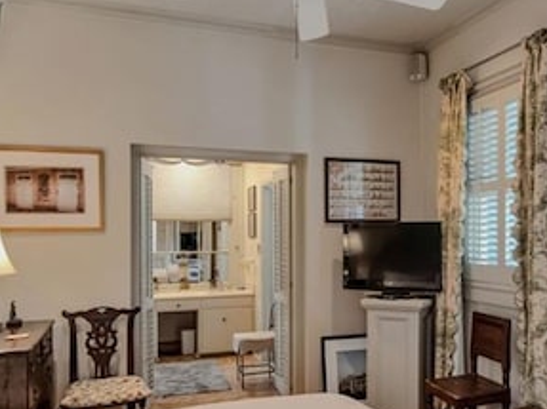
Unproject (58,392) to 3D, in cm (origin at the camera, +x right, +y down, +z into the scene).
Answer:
(-141, 128, 407)

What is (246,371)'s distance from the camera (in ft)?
18.5

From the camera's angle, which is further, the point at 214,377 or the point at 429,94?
the point at 214,377

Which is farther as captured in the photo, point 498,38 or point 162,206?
point 162,206

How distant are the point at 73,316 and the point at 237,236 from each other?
12.4 ft

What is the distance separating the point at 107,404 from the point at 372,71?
3066 mm

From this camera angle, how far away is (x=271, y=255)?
580cm

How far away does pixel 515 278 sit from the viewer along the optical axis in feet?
10.8

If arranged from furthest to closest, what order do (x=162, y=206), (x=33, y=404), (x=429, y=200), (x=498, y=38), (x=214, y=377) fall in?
1. (x=162, y=206)
2. (x=214, y=377)
3. (x=429, y=200)
4. (x=498, y=38)
5. (x=33, y=404)

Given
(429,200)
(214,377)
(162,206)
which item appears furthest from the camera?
(162,206)

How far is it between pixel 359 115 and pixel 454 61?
826mm

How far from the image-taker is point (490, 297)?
145 inches

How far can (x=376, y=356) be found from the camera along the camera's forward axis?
4165mm

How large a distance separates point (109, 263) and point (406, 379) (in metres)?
2.21

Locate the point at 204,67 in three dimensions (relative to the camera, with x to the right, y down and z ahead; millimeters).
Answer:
(-451, -954, 4366)

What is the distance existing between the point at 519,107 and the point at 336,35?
5.29ft

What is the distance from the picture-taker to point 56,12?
415cm

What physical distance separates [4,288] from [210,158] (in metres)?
1.59

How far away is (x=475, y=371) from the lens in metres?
3.74

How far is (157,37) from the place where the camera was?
4.30m

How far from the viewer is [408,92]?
475cm

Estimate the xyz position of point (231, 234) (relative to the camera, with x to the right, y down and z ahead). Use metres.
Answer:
(-0.50, 0.41, 7.71)

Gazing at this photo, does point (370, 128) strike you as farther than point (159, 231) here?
No
